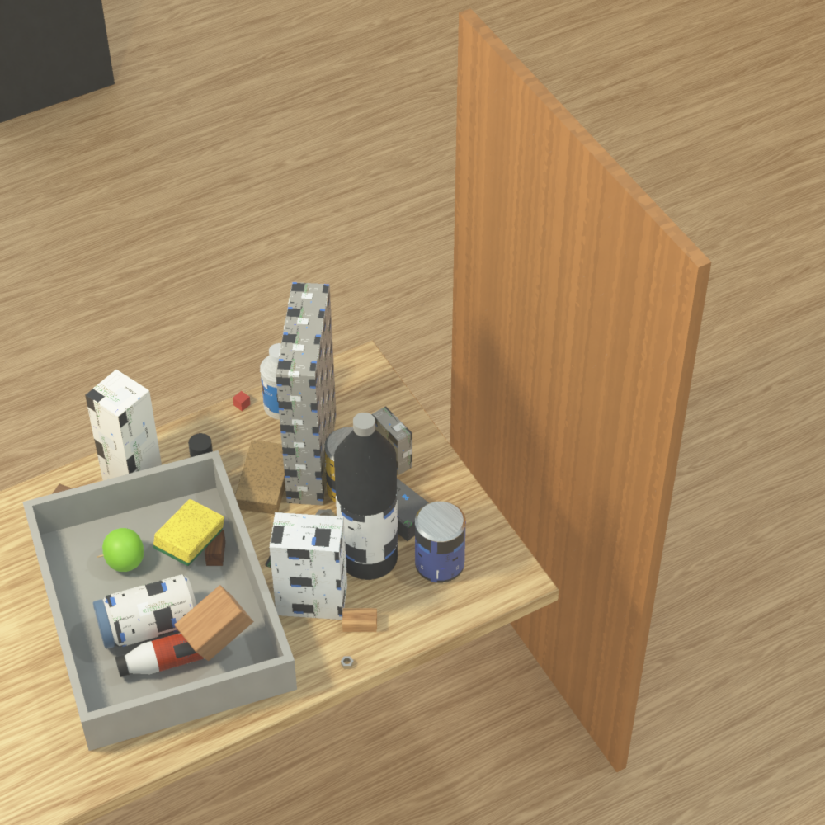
Give an estimate of the distance between the bottle at (157, 656) and the box at (261, 478). Give it in feet. Answer: Approximately 1.2 feet
Say whether the jar at (143, 611) is located less than 10 feet from the camera that shot this. Answer: Yes
Checking: how far is point (126, 436) from my camera right now, in feet? Answer: Approximately 8.9 feet
what is distance of point (219, 502) to the camera
Give it in feet. Answer: Approximately 9.2 feet
From the camera's point of view, is the bottle at (157, 656) more than 20 feet away? Answer: No
